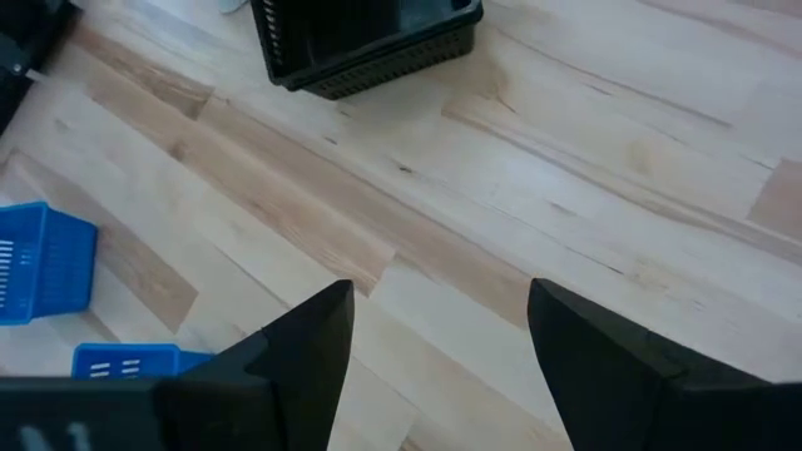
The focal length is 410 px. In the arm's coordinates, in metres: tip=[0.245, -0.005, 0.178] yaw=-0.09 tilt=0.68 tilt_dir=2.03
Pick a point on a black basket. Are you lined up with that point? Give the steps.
Black basket: pixel (316, 29)
Where the gripper would land if it went straight down: (534, 307)
Error right in the picture: about -0.180 m
Error up in the picture: about 0.254 m
Picture right, in the arm's axes = (cos(yaw), sin(yaw)) = (cos(-0.09), sin(-0.09)) = (0.996, -0.090)
Picture up, in the arm's axes = (-sin(yaw), cos(yaw)) = (0.090, 0.996)
Move = error right * picture right + error up * picture up = -0.180 * (0.996, -0.090) + 0.254 * (0.090, 0.996) = (-0.156, 0.269) m
Target = tip + move = (0.245, -0.005) + (-0.156, 0.269) = (0.089, 0.264) m
Length of the move = sqrt((-0.156)^2 + 0.269^2) = 0.311 m
Lined up (within 0.02 m)? 0.311 >= 0.02, so no
